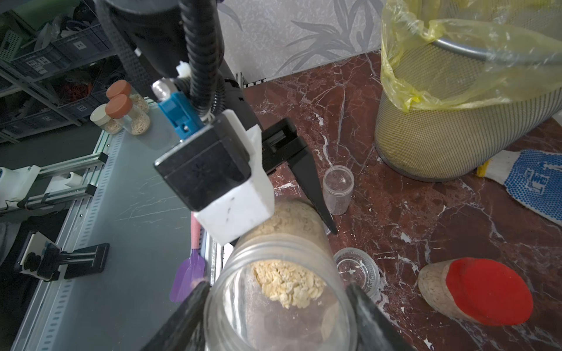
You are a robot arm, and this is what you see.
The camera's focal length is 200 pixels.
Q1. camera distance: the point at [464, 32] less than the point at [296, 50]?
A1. Yep

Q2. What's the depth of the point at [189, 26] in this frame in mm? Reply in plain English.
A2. The distance between the lens and the point at [189, 26] is 64 millimeters.

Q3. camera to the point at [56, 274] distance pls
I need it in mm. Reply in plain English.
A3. Looking through the camera, the point at [56, 274] is about 525 millimeters away.

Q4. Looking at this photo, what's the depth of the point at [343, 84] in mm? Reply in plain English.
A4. The estimated depth of the point at [343, 84] from the camera is 603 millimeters.

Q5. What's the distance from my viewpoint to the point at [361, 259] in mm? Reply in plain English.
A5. Relative to the camera, the point at [361, 259] sits at a depth of 389 millimeters.

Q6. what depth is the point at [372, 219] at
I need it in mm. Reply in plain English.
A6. The camera sees the point at [372, 219] at a depth of 419 millimeters.

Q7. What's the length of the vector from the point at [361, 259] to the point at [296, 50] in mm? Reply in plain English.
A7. The distance separating the point at [361, 259] and the point at [296, 50] is roughly 658 millimeters.

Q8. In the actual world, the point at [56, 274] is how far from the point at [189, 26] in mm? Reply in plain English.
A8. From the point at [56, 274] to the point at [189, 26] it is 775 millimeters.

